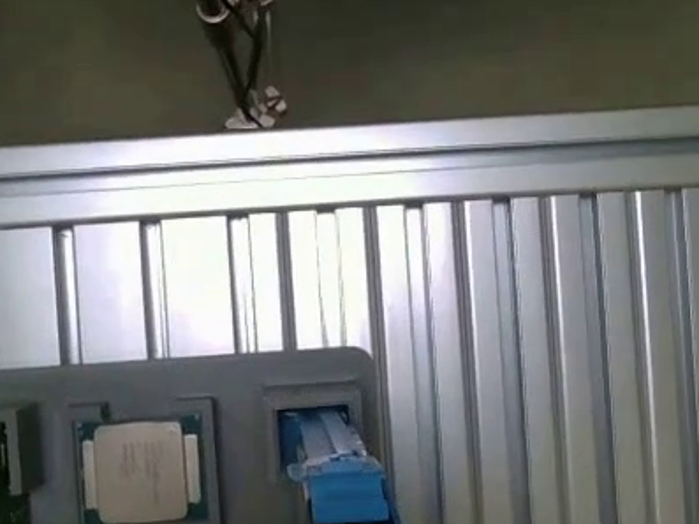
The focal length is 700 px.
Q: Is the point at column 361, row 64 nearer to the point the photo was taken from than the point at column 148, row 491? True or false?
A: false
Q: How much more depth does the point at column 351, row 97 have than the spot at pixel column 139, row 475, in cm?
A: 87.5
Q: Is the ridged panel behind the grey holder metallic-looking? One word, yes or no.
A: Yes
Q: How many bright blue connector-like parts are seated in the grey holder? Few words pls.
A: one
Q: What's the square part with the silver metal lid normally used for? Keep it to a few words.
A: running a computer's calculations
